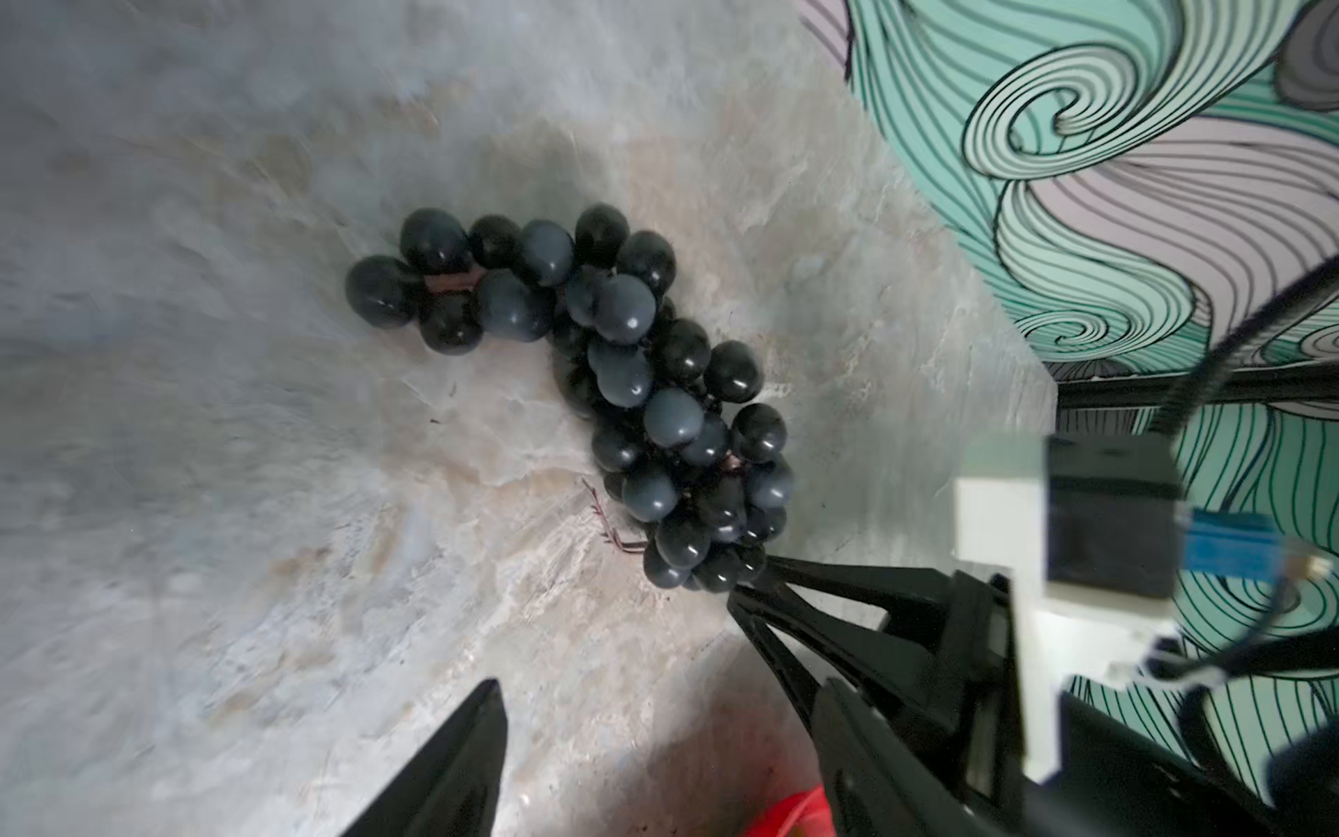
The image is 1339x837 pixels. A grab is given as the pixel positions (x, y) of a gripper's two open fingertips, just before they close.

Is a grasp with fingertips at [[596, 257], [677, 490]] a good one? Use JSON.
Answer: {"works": false, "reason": "too_narrow"}

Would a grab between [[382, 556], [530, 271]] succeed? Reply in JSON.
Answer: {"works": false, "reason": "finger_hits_object"}

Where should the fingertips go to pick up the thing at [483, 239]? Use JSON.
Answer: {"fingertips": [[586, 462], [690, 316]]}

